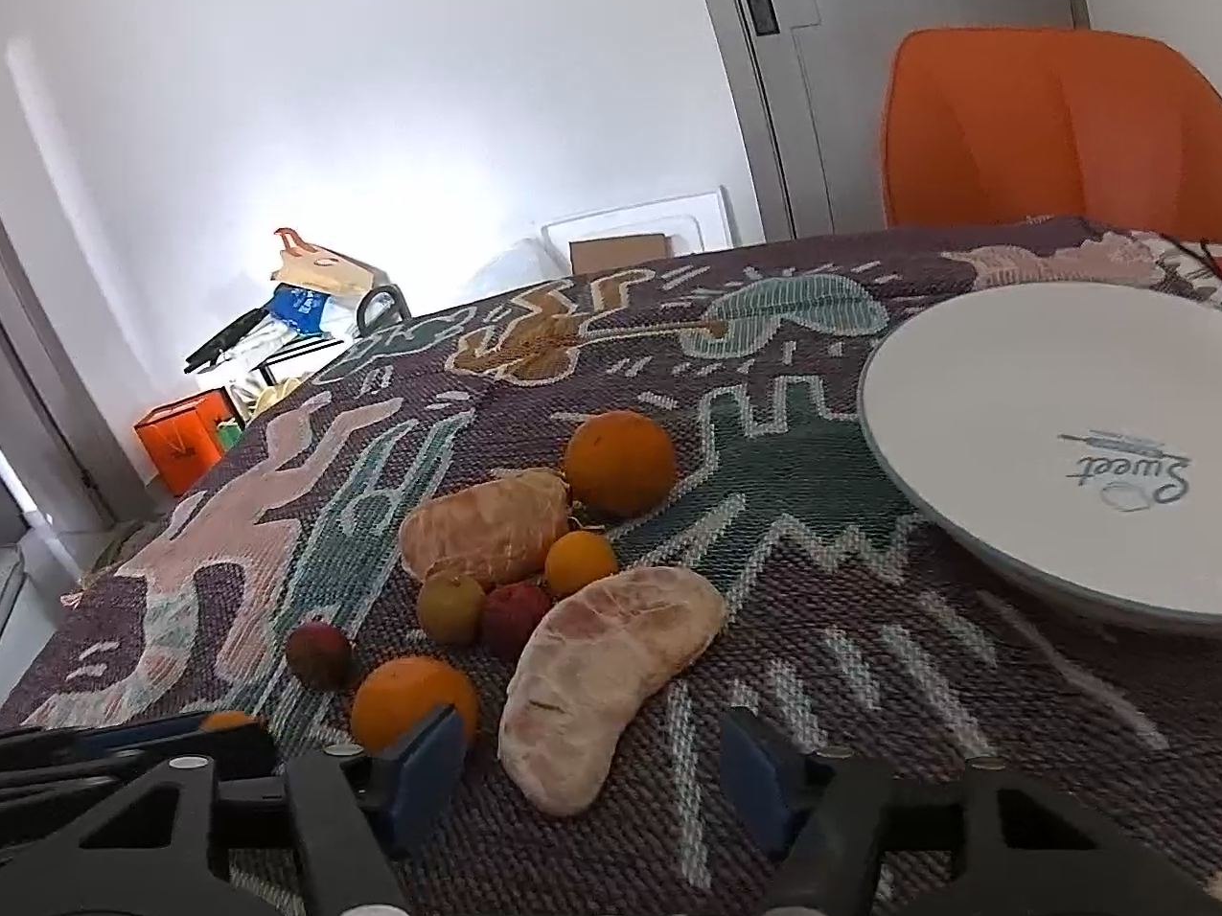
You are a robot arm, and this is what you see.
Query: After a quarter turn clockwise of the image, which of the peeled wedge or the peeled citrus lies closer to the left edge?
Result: The peeled wedge.
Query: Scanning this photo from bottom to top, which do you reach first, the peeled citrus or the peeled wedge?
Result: The peeled wedge.
